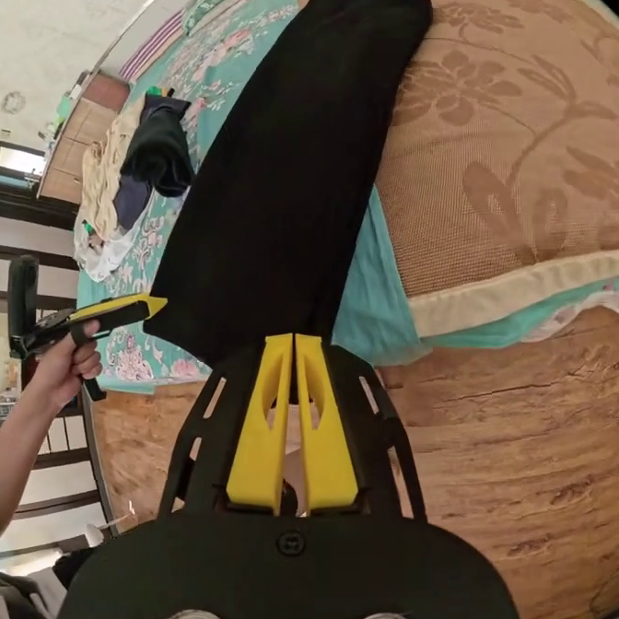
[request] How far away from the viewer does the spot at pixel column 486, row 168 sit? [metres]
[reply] 0.17
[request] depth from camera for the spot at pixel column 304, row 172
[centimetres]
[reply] 23
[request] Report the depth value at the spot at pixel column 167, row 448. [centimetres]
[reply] 118
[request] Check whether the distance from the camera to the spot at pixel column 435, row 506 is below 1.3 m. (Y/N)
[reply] Y.
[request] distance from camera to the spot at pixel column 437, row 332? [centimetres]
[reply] 18
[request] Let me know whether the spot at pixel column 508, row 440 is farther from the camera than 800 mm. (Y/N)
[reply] N.
